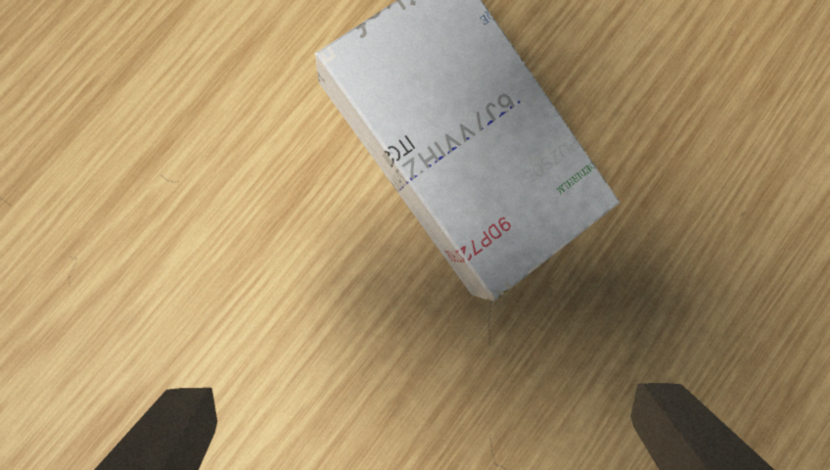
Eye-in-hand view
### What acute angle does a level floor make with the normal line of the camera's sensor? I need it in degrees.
81°

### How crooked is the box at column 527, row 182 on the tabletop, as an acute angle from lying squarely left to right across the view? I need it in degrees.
54°

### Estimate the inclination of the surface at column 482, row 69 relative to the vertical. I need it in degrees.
90°

